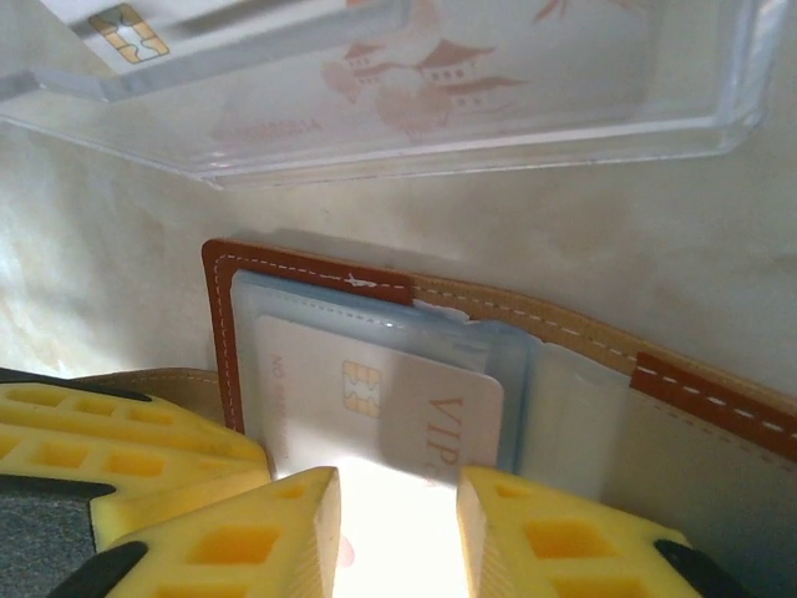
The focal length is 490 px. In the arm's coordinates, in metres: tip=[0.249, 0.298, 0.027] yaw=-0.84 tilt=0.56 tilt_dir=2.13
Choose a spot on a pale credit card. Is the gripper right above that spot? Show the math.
Pale credit card: pixel (374, 399)
Going straight down, the gripper lands at: (415, 473)
Offset right in the image ~ -0.010 m
Offset up in the image ~ 0.014 m
Image right, in the arm's axes = (cos(yaw), sin(yaw)) = (cos(-0.84), sin(-0.84)) = (0.667, -0.745)
Image up, in the arm's axes = (-sin(yaw), cos(yaw)) = (0.745, 0.667)
Move = offset right * image right + offset up * image up = -0.010 * (0.667, -0.745) + 0.014 * (0.745, 0.667) = (0.004, 0.017) m
New position = tip + move = (0.249, 0.298) + (0.004, 0.017) = (0.253, 0.315) m
Distance to move = sqrt(0.004**2 + 0.017**2) = 0.017 m
Lined up (within 0.02 m)? 0.017 < 0.02, so yes
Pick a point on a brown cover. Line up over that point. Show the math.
Brown cover: pixel (299, 264)
Going straight down, the gripper lands at: (415, 473)
Offset right in the image ~ -0.033 m
Offset up in the image ~ 0.038 m
Image right, in the arm's axes = (cos(yaw), sin(yaw)) = (cos(-0.84), sin(-0.84)) = (0.667, -0.745)
Image up, in the arm's axes = (-sin(yaw), cos(yaw)) = (0.745, 0.667)
Move = offset right * image right + offset up * image up = -0.033 * (0.667, -0.745) + 0.038 * (0.745, 0.667) = (0.006, 0.050) m
New position = tip + move = (0.249, 0.298) + (0.006, 0.050) = (0.255, 0.348) m
Distance to move = sqrt(0.006**2 + 0.050**2) = 0.050 m
Lined up to begin with (within 0.02 m)? 0.050 >= 0.02, so no
